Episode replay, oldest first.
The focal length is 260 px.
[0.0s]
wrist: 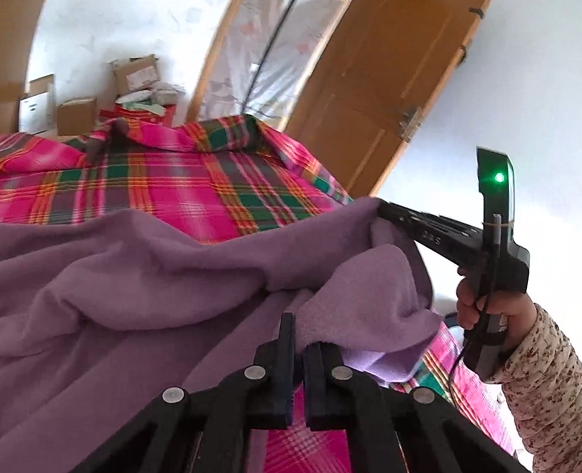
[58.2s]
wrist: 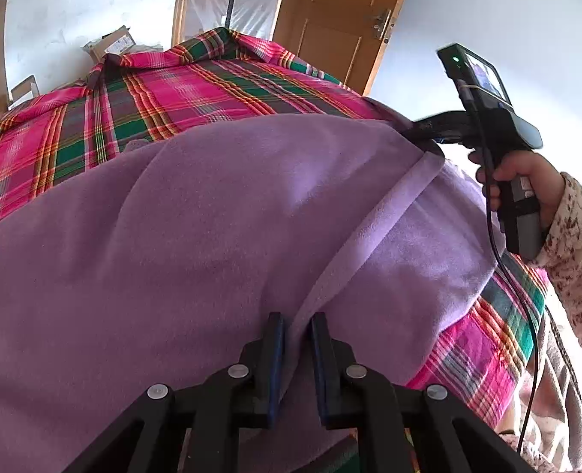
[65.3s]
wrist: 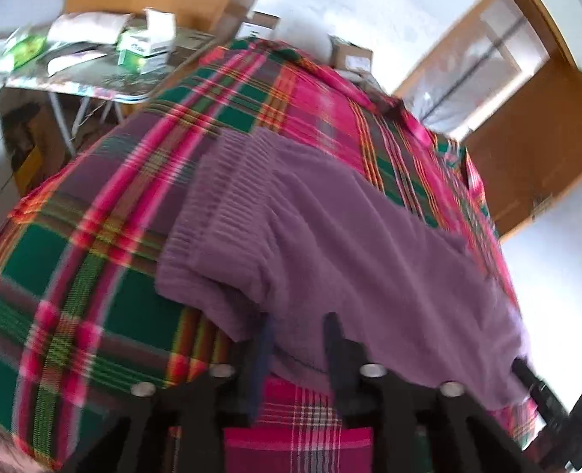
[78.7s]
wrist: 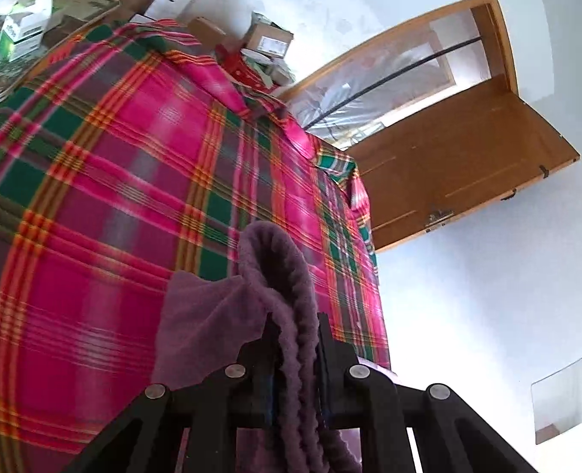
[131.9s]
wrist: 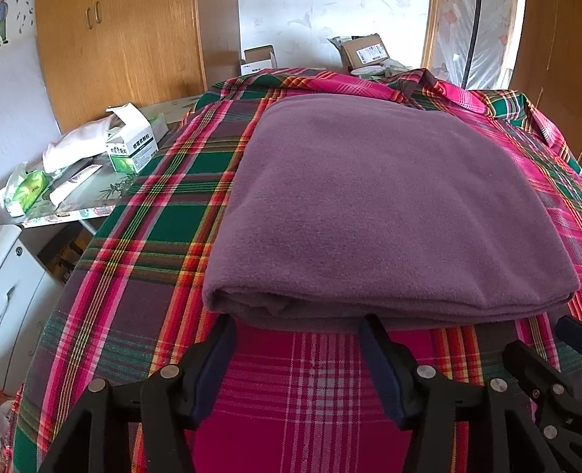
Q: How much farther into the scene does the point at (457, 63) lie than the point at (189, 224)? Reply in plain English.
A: Looks like 100.8 centimetres.
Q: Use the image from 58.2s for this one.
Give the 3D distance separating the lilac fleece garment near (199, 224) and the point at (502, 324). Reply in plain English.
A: 24.1 centimetres
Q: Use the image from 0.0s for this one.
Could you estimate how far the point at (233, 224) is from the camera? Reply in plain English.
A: About 33.0 centimetres from the camera.
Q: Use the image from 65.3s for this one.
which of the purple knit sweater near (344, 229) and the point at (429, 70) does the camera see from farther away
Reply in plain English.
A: the point at (429, 70)
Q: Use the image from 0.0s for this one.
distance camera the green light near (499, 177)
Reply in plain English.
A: About 15.7 centimetres.
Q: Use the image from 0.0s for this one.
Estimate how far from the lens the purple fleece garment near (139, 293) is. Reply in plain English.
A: 17.5 centimetres or so.
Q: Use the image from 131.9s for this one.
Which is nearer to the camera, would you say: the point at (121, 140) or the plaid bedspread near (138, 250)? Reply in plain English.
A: It looks like the plaid bedspread near (138, 250) is nearer.
